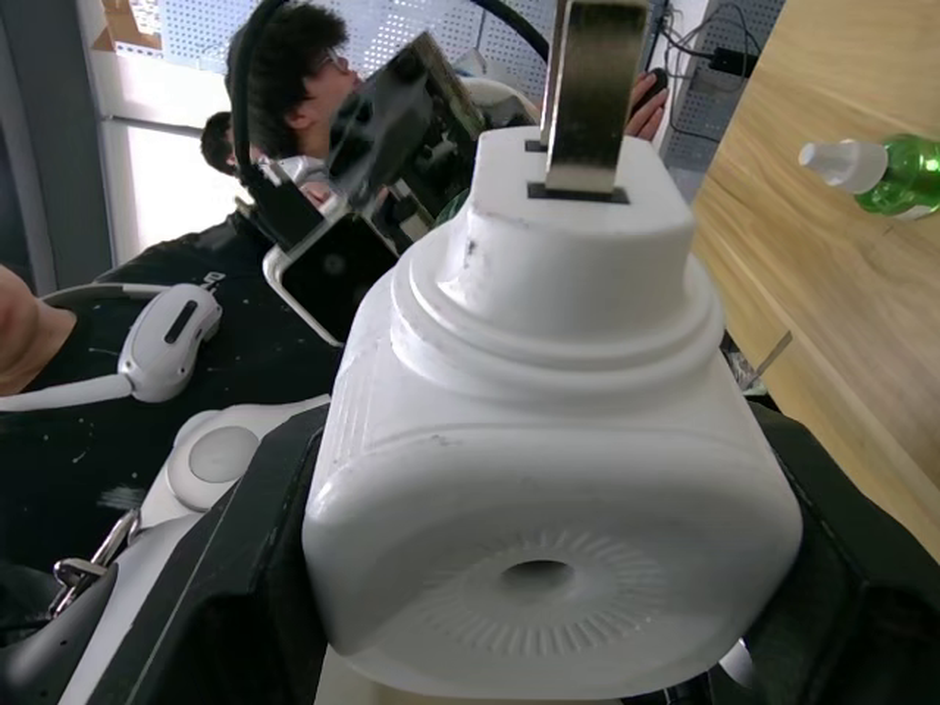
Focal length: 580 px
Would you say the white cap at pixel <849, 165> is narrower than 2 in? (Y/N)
Y

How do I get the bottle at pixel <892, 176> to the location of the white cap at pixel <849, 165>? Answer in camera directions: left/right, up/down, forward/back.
left by 1.0 in, then up by 0.3 in, then forward by 0.0 in

